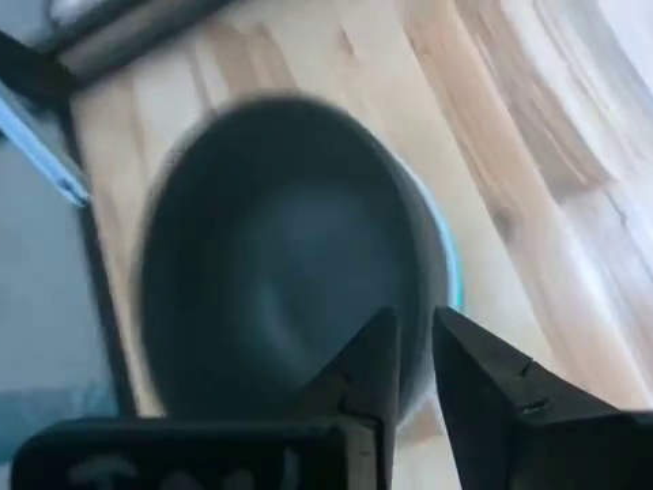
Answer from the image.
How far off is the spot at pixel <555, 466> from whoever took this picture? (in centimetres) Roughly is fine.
5 centimetres
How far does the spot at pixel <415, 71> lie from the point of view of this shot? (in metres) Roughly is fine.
0.34 metres
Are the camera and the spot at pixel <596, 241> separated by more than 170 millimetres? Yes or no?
Yes
